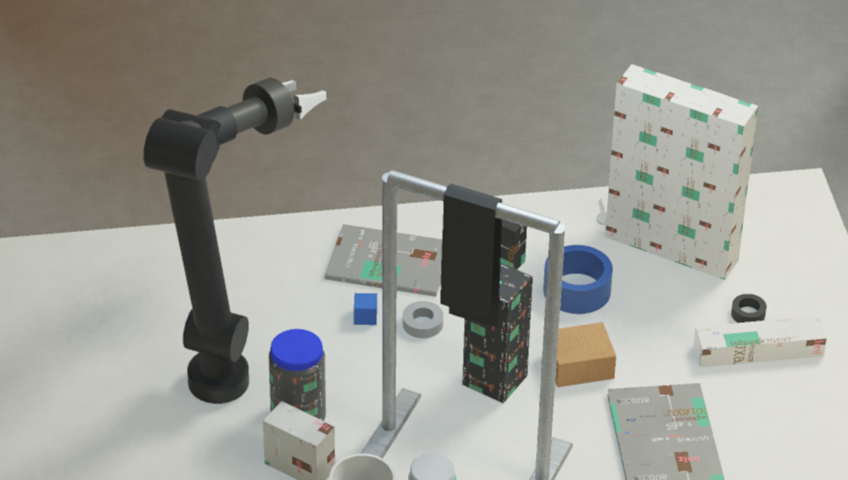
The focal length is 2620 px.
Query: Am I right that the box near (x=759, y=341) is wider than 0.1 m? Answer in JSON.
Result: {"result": false}
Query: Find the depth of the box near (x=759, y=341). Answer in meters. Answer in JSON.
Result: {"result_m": 3.82}
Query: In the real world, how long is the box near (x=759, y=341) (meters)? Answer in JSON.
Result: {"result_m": 0.19}
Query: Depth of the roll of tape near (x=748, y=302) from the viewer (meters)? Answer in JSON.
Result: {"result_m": 3.93}
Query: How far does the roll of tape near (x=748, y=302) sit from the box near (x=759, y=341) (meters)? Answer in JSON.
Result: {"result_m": 0.12}
